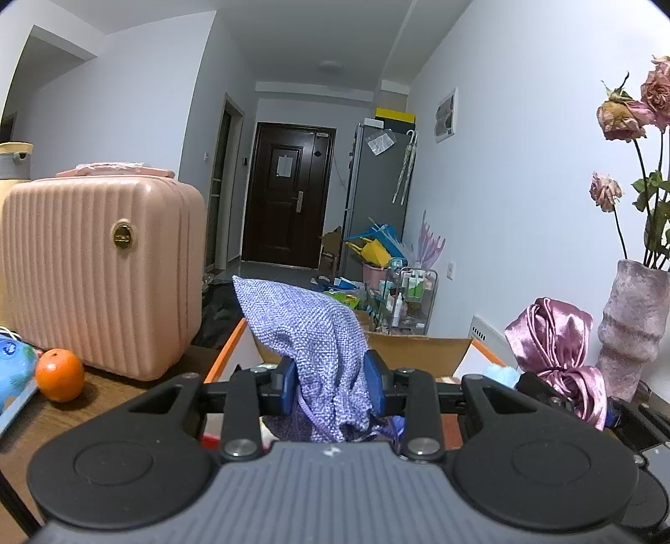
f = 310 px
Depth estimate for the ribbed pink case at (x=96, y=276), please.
Approx. 26.5 cm.
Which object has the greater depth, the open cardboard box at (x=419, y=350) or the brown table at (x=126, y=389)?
The open cardboard box.
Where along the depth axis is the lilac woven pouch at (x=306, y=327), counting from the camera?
Approx. 14.5 cm.
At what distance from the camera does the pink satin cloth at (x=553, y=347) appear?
Approx. 16.2 cm.
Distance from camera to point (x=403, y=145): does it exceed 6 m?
No.
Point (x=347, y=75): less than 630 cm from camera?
Yes.
